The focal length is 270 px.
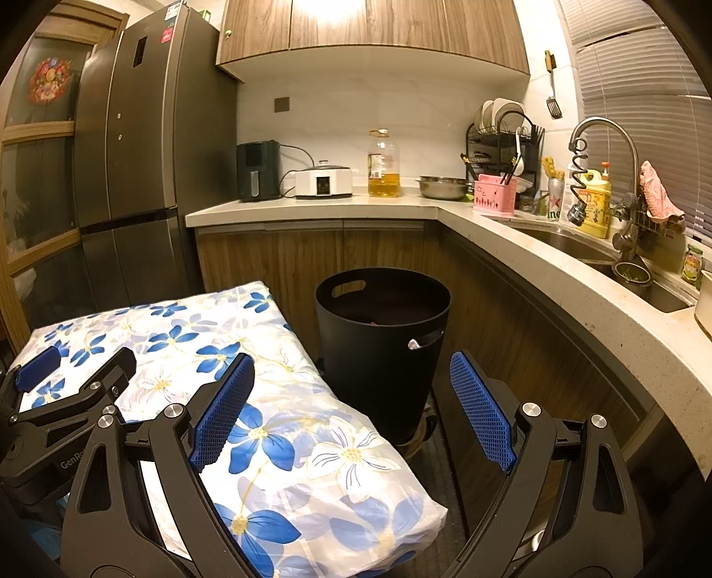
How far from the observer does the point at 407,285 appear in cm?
53.2

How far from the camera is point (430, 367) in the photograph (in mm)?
413

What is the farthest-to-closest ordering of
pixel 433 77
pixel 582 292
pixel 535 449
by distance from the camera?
pixel 433 77, pixel 582 292, pixel 535 449

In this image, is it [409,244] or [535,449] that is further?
[409,244]

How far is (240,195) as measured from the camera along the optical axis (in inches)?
46.79

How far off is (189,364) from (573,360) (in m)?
0.562

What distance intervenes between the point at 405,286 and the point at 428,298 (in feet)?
0.186

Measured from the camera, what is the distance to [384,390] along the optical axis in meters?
0.388

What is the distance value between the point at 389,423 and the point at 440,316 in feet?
0.731

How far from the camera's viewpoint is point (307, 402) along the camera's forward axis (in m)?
0.312

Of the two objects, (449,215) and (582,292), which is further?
(449,215)

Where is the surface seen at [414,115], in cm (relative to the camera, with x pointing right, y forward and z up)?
(34.3, 125.8, 92.4)

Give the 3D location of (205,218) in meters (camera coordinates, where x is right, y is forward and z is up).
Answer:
(-0.572, 0.922, 0.253)

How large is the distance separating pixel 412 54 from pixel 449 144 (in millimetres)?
565

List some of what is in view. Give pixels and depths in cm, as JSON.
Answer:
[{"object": "black bin", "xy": [382, 347], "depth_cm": 35.1}, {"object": "flowered desk", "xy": [285, 427], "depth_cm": 27.0}]

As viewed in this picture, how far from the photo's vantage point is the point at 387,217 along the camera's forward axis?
3.036 feet

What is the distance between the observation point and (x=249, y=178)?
113.2 centimetres

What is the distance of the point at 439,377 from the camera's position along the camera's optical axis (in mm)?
945
